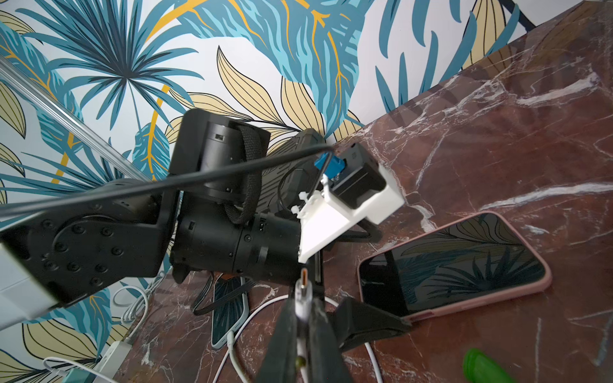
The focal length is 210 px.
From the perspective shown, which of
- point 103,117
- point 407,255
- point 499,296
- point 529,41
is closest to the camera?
point 499,296

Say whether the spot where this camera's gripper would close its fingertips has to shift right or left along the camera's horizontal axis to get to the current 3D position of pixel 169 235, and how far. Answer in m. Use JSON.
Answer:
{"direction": "left", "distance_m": 0.099}

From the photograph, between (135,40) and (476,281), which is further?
(135,40)

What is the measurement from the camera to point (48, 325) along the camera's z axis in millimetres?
541

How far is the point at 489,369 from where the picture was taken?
13.9 centimetres

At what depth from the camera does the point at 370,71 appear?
0.482m

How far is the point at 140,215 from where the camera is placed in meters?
0.150

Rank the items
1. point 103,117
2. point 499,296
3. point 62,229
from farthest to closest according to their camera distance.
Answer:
point 103,117, point 499,296, point 62,229

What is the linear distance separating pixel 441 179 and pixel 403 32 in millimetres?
318

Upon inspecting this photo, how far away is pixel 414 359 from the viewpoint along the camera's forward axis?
0.180m

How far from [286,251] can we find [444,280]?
0.147 meters

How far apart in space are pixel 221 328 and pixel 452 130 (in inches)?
18.51

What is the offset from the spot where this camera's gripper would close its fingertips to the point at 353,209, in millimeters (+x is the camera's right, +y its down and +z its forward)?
(36, -37, 57)

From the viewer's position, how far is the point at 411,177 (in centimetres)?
31.8

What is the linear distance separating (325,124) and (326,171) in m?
0.452

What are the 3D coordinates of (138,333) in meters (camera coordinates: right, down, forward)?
(-0.421, 0.349, 0.555)

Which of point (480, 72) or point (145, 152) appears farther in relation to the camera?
point (145, 152)

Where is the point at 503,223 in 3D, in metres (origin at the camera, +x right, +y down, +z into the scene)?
(0.185, 0.030, 0.196)

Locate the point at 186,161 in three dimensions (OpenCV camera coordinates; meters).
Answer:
(-0.087, -0.019, 0.163)

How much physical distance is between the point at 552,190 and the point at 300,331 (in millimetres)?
266

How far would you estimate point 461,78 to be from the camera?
407mm

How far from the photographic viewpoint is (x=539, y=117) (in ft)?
0.833

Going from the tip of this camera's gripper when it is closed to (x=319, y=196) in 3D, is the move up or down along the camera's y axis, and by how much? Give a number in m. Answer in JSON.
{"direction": "up", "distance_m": 0.045}

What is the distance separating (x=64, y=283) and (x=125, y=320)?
27.26 inches

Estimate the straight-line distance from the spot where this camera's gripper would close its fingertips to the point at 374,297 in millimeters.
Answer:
161

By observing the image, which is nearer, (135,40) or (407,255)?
(407,255)

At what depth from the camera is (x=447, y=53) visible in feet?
1.428
